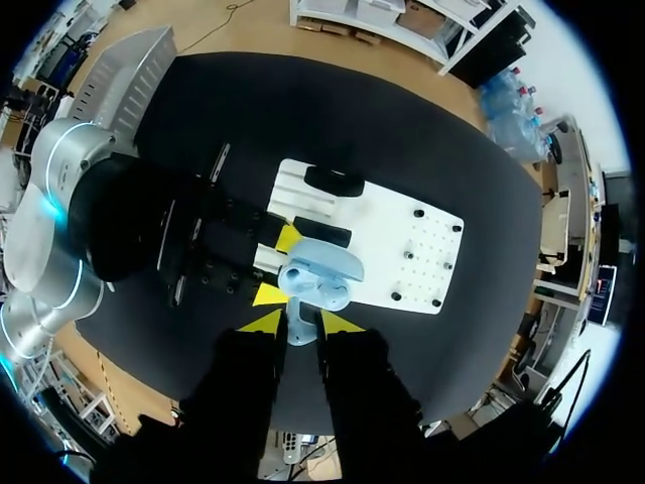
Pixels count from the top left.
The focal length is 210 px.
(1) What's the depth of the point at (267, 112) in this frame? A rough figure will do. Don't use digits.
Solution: Two hundred fifty-nine millimetres.
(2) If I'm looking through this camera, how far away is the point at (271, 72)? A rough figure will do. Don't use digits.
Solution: Two hundred fifty-five millimetres.
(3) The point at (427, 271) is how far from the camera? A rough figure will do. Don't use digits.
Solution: Two hundred seventy-eight millimetres.
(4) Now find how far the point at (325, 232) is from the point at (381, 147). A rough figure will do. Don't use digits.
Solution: One hundred fifty millimetres.
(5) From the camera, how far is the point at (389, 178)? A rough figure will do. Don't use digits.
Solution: Two hundred seventy-five millimetres.
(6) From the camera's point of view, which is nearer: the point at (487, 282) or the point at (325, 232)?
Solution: The point at (325, 232).
